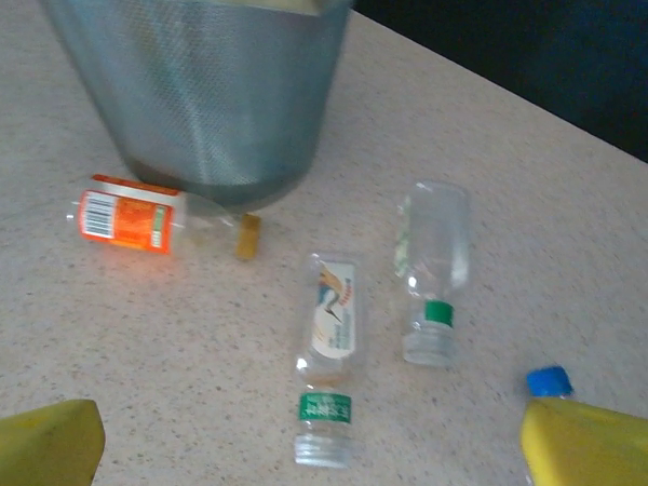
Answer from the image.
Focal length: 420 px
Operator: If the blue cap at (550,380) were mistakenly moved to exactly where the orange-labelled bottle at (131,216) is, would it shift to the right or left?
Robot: Left.
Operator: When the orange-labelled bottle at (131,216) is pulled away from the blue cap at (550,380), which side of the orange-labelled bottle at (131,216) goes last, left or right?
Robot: Right.
